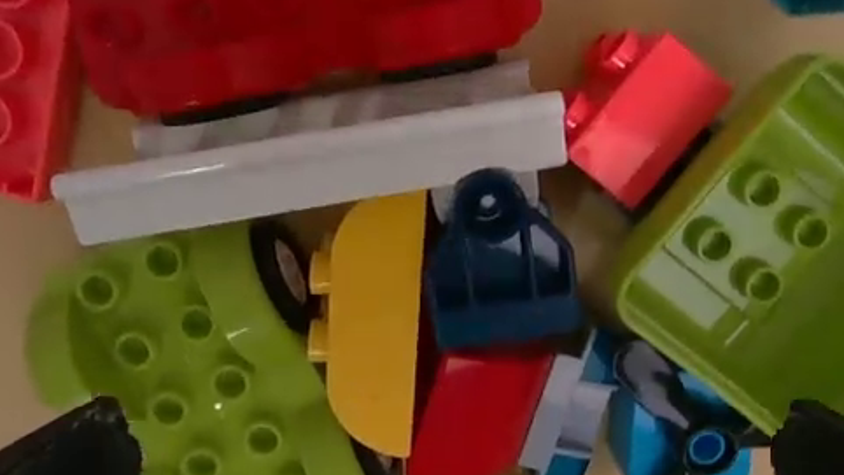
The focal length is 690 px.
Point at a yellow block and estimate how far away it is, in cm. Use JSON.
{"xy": [370, 269], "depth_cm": 14.6}
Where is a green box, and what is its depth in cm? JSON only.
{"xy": [813, 262], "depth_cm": 16.2}
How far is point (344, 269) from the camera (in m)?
0.147
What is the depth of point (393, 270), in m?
0.146
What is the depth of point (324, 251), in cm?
15.3
